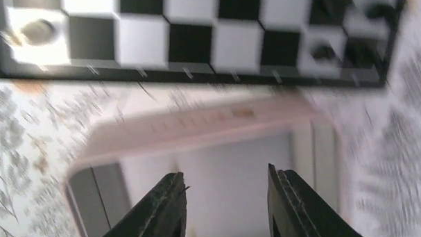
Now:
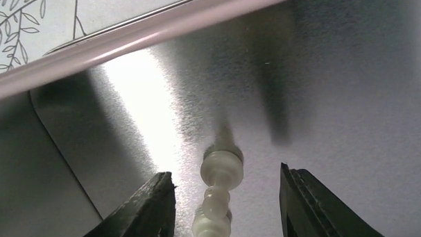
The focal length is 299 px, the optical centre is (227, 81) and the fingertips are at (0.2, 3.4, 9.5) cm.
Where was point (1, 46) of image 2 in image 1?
[78, 119]
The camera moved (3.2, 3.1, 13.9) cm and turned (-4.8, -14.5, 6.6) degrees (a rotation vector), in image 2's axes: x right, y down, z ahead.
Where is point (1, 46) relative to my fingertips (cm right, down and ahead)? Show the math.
Same point in image 1: (78, 119)
Lens distortion: small
With the camera's turn undone = (78, 119) rotated by (4.8, 14.5, -6.6) degrees = (168, 103)
Parallax in x = 168 - 1 = 167 px
Pixels from centre = 168 - 227 = -59 px
Depth = (focal length × move right - pixels from centre × move ahead) / parallax = (299 × 3.2 - (-59) × 13.9) / 167 = (956.8 - (-820.1)) / 167 = 1776.9 / 167 = 10.6 cm
Right of the camera = (x - centre x) × depth / focal length = (1 - 227) × 10.6 / 299 = -8.0 cm
Down from the camera = (y - centre y) × depth / focal length = (46 - 81) × 10.6 / 299 = -1.2 cm
From the fingertips = (right, down, depth) - fingertips = (-8.0, -1.2, 10.6) - (0.2, 3.4, 9.5) = (-8.2, -4.6, 1.1) cm
Is that point where the fingertips would close? no
